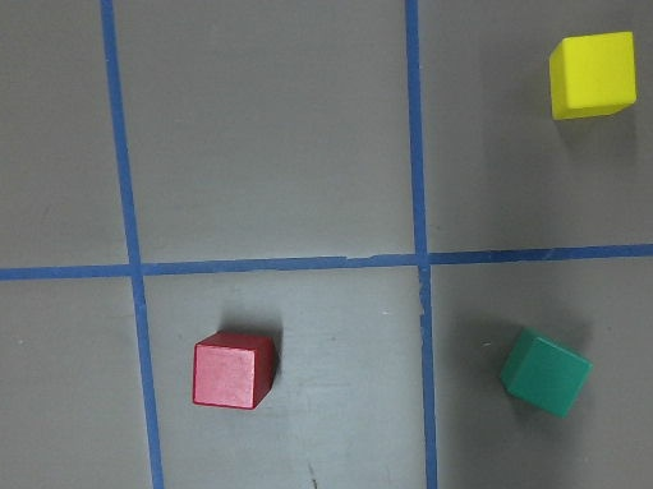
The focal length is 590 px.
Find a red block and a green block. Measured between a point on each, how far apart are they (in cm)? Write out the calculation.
Red block: pixel (231, 370), depth ≈ 45.3 cm
Green block: pixel (546, 370), depth ≈ 44.8 cm
Offset across the image ≈ 23.9 cm
Depth offset = 45.3 - 44.8 = 0.5 cm
Total distance = sqrt(offset across the image^2 + depth offset^2) = sqrt(23.9^2 + 0.5^2) = 23.9 cm
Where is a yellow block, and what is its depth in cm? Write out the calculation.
Pixel: (594, 74)
Edges: (550, 79), (635, 72)
Apparent size = sqrt((635 - 550)^2 + (79 - 72)^2) = 85 px
True size ≈ 6.1 cm
Depth = focal length * true size / apparent size = 590 * 6.1 / 85 = 42.3 cm
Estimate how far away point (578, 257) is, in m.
0.485
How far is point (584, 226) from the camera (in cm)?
48.1
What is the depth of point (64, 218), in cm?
48.8
